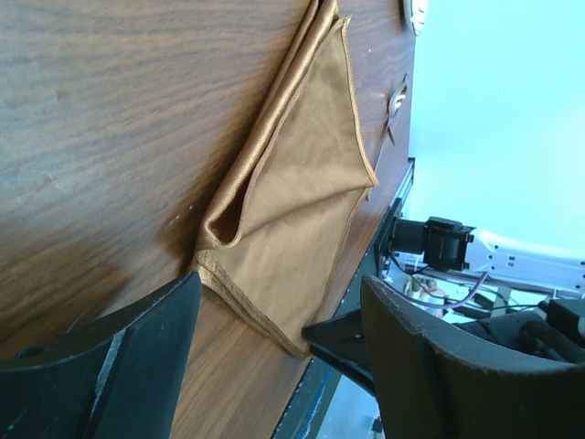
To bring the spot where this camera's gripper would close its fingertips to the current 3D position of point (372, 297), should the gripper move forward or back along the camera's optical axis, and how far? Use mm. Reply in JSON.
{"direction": "back", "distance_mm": 21}

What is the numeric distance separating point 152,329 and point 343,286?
1.238 feet

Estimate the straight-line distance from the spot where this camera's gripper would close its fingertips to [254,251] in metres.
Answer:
0.093

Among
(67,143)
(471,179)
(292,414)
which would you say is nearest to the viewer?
(67,143)

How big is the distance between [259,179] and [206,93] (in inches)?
2.50

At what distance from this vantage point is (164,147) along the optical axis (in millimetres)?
157

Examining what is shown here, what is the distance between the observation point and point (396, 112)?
59.2cm

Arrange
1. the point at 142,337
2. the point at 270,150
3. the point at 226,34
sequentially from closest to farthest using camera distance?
the point at 142,337 < the point at 226,34 < the point at 270,150

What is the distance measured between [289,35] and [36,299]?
0.217 metres

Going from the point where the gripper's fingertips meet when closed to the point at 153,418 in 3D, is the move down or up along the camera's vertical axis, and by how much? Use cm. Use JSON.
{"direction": "down", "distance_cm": 3.1}

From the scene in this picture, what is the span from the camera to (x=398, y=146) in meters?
0.682

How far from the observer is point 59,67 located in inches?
4.44

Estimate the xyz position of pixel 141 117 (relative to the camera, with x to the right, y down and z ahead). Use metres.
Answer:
(-0.064, -0.043, 0.144)

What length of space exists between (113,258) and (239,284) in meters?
0.094

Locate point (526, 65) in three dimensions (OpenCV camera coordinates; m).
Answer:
(0.453, -0.313, 0.702)

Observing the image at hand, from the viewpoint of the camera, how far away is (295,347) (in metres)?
0.332

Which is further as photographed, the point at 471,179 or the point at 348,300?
the point at 471,179

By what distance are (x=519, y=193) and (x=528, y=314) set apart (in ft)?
2.048

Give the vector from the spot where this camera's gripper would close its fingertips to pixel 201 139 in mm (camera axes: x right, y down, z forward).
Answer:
(-40, -66, 30)

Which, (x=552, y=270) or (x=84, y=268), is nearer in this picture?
(x=84, y=268)

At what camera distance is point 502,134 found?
2.560 ft

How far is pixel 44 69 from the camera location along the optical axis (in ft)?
0.358

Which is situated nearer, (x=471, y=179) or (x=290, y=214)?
(x=290, y=214)

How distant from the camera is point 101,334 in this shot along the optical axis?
0.272 ft

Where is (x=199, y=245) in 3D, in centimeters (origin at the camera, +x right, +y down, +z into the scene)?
(-4.8, 1.1, 17.2)

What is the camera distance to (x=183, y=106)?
0.538ft
